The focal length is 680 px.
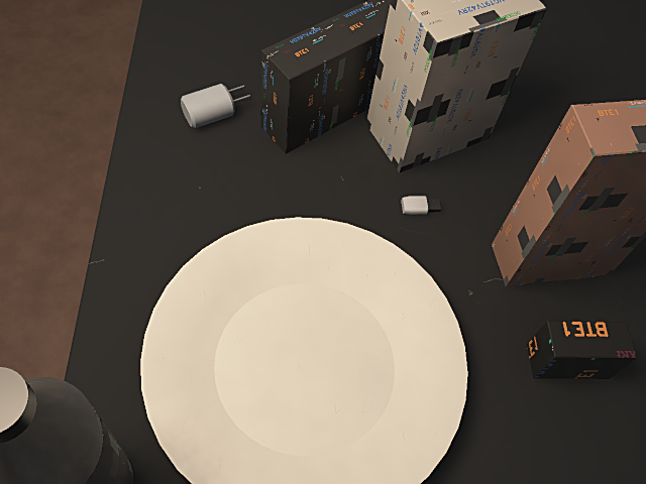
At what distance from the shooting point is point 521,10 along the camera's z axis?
50.3 centimetres

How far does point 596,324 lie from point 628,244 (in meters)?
0.07

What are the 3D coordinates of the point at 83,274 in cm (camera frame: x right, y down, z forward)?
(-46.7, 6.4, 132.6)

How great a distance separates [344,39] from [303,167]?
116 mm

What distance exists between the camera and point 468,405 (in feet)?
1.65

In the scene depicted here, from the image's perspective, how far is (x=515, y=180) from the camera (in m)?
0.61

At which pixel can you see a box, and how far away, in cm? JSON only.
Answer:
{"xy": [322, 75], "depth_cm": 55.3}

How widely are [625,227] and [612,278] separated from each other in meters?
0.09

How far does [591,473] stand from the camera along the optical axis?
48.5 centimetres

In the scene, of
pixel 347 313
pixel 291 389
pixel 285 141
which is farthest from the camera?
pixel 285 141

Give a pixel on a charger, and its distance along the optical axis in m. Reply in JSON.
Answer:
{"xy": [211, 105], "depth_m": 0.602}

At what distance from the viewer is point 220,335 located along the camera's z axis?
20.17 inches

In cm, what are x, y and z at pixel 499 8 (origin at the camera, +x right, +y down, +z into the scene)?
(13.0, -17.2, 50.2)

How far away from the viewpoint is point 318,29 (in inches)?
22.02

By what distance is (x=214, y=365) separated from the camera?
50.0 centimetres

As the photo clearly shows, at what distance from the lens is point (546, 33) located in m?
0.72

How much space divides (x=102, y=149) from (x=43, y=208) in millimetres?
183

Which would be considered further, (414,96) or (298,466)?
(414,96)

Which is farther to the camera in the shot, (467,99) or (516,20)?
(467,99)
